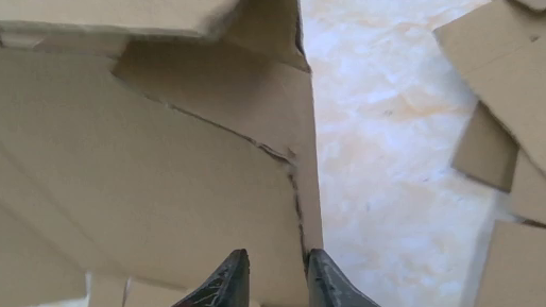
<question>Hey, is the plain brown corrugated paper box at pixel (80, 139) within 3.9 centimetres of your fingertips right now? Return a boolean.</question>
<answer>False</answer>
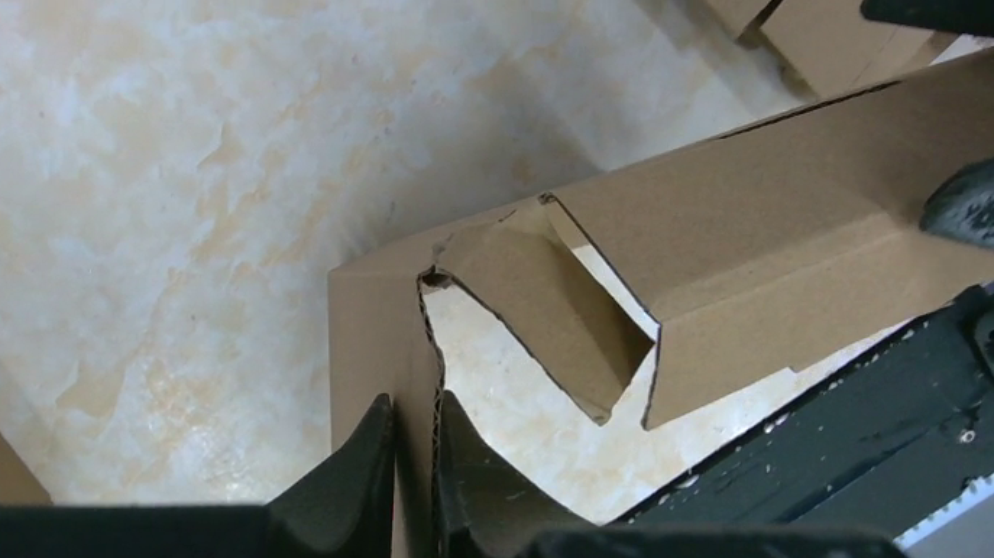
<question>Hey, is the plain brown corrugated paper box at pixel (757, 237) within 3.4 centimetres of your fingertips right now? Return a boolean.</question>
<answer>False</answer>
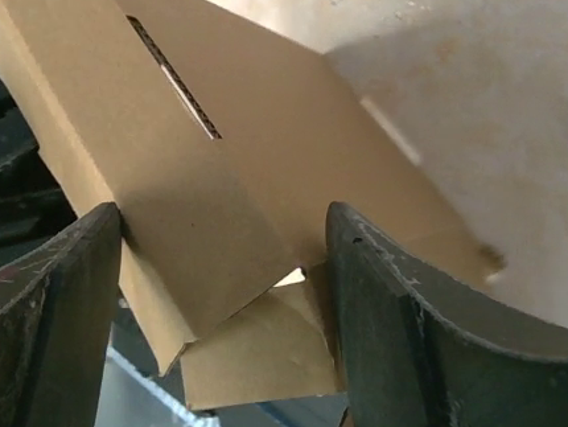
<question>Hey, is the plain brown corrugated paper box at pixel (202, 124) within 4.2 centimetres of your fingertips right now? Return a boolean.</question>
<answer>True</answer>
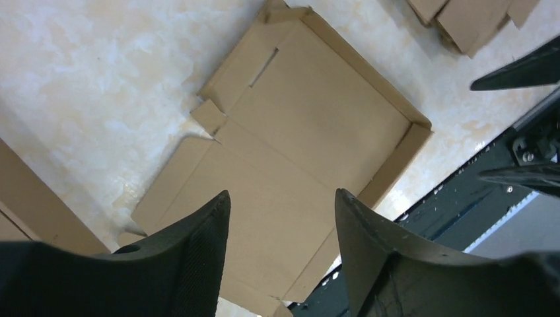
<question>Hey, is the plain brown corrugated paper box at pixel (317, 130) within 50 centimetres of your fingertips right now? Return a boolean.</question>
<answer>True</answer>
